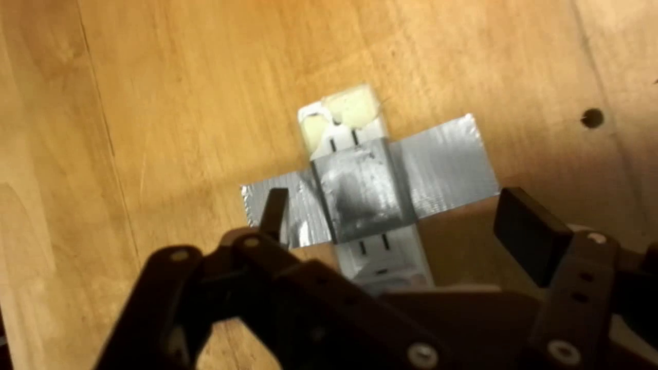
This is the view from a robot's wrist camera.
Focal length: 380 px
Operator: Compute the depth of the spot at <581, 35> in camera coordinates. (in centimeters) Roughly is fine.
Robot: ~19 centimeters
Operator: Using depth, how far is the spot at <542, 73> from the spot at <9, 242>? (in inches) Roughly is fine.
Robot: ~16 inches
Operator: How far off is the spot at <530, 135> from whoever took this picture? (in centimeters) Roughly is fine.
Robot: ~20 centimeters
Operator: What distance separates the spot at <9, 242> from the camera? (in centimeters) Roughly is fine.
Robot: ~31 centimeters
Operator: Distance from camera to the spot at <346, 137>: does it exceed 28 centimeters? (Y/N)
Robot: N
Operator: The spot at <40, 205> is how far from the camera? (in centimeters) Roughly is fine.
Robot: ~30 centimeters
